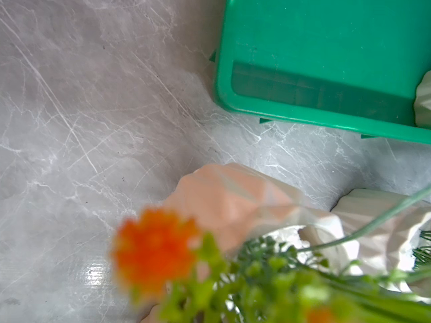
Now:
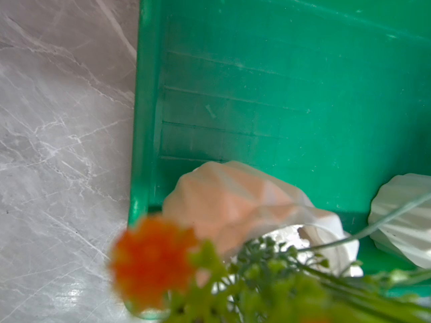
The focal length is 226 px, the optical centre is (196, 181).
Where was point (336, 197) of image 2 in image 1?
[384, 78]
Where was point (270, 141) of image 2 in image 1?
[325, 13]
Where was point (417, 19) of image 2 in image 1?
out of view
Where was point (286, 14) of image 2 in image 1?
out of view
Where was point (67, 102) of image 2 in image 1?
out of view
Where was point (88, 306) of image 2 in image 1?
[162, 151]
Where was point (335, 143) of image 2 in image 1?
[382, 24]
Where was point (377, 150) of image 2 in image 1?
[421, 36]
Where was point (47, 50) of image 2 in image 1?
out of view
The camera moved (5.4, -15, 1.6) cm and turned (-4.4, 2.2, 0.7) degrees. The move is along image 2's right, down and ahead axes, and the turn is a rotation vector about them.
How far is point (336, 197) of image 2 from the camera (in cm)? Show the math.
Match in image 1: (384, 78)
Lens distortion: small, but non-square pixels can throw off triangulation
Depth ~ 24.1 cm
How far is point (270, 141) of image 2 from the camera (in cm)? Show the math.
Match in image 1: (325, 13)
Lens distortion: small, but non-square pixels can throw off triangulation
Depth ~ 21.2 cm
